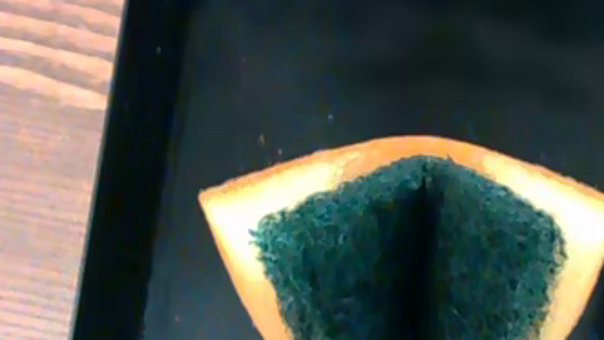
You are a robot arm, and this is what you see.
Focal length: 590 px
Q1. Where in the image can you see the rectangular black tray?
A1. [190, 108]

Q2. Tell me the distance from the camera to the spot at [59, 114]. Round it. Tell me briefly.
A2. About 10 inches from the camera.

